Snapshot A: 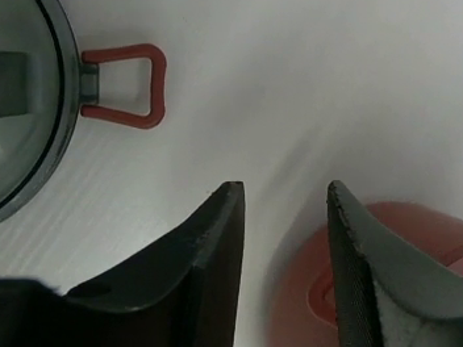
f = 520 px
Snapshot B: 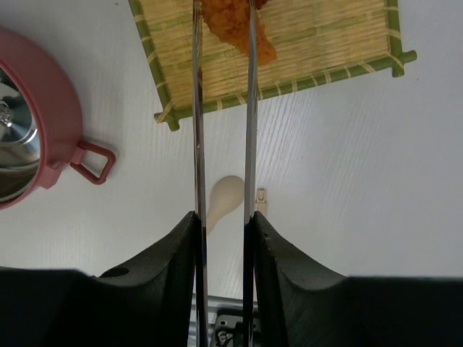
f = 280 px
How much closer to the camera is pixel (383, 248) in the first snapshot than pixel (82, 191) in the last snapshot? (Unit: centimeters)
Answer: 20.4 cm
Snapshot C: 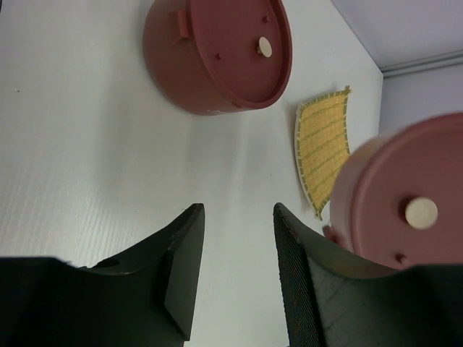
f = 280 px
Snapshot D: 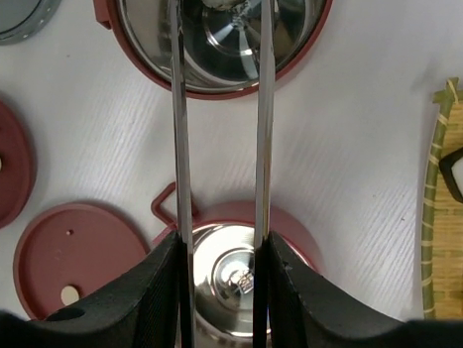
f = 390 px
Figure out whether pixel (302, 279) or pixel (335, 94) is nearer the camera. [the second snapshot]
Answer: pixel (302, 279)
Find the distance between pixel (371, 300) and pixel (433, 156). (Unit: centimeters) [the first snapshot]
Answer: 27.0 cm
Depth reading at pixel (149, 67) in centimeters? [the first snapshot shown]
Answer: 24.1 cm
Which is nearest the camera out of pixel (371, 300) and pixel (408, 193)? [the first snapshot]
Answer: pixel (371, 300)
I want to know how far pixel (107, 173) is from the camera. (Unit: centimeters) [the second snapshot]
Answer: 27.8 cm
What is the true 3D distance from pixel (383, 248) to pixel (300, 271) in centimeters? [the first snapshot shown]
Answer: 18.7 cm
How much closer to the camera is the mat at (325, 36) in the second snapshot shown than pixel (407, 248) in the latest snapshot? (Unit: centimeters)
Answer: 8.2 cm
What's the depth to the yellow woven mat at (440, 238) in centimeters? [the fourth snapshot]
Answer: 31.0 cm
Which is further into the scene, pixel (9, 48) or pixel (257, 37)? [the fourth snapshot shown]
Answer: pixel (9, 48)
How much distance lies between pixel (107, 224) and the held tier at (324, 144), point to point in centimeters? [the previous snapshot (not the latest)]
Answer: 45.0 cm
